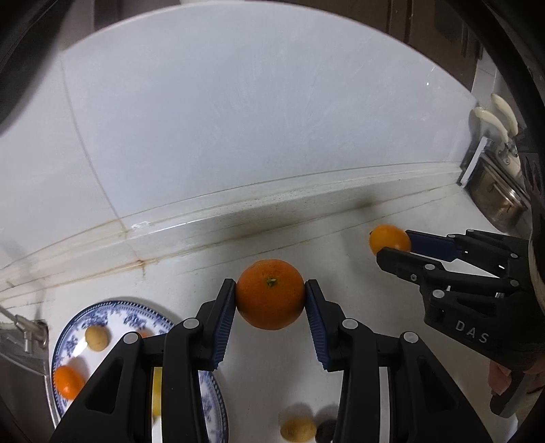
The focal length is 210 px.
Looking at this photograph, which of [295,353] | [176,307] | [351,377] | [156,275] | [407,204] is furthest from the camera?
[407,204]

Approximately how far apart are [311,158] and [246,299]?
0.17 m

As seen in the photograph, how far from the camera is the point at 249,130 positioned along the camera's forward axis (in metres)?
0.17

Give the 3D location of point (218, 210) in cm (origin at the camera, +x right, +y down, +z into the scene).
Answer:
(-5.4, -2.2, 21.7)

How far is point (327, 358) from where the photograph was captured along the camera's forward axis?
6.3 cm

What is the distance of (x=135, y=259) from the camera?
0.21m

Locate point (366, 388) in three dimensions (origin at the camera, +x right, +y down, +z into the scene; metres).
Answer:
(0.027, 0.045, 0.042)

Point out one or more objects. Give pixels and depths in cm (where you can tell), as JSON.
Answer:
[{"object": "small tan fruit", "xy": [96, 337]}, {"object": "dark round fruit", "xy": [325, 432]}, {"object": "blue-patterned plate", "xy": [102, 315], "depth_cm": 15.8}, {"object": "metal holder", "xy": [494, 191]}, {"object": "large orange", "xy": [270, 293], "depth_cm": 10.0}, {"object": "orange fruit", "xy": [68, 382]}]

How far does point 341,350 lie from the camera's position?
6.6 centimetres

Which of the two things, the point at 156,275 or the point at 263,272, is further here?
the point at 156,275

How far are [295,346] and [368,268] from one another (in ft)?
0.41

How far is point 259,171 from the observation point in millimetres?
208

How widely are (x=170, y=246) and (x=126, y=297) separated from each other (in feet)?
0.27

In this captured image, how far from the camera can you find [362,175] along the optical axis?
10.35 inches

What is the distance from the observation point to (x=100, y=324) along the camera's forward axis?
0.498 feet

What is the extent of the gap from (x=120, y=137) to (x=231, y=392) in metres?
0.23

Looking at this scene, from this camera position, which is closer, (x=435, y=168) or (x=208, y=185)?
(x=208, y=185)

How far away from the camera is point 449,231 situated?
0.890 feet
